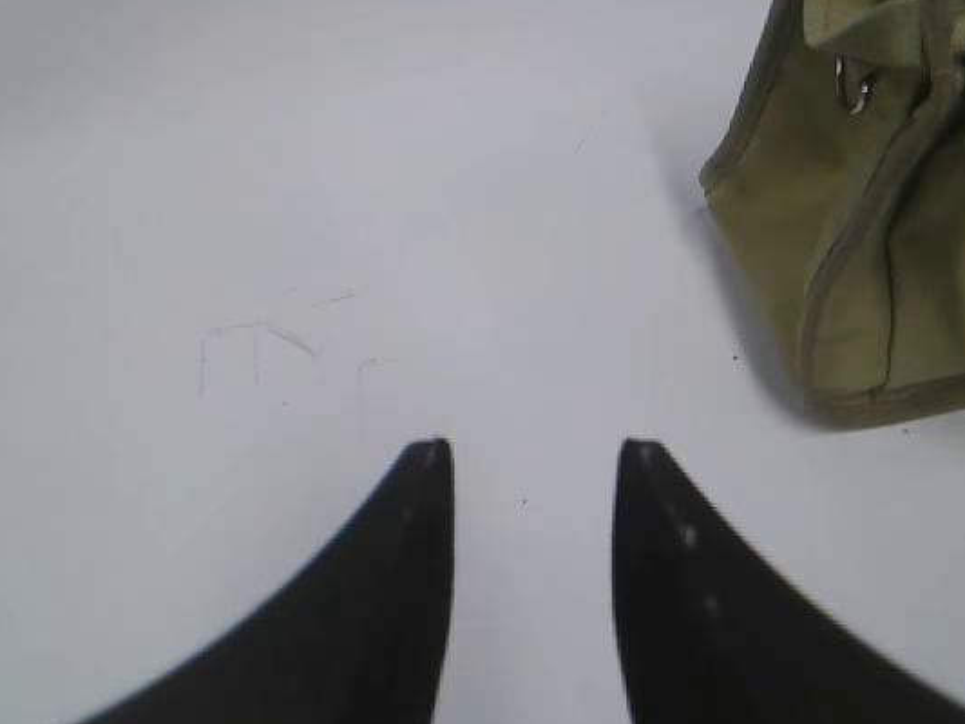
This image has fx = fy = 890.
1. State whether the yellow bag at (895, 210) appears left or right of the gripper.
Right.
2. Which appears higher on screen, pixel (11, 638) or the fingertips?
The fingertips.
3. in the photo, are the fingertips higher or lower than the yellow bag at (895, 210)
Lower.
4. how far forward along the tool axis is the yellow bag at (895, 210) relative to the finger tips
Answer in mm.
206 mm.
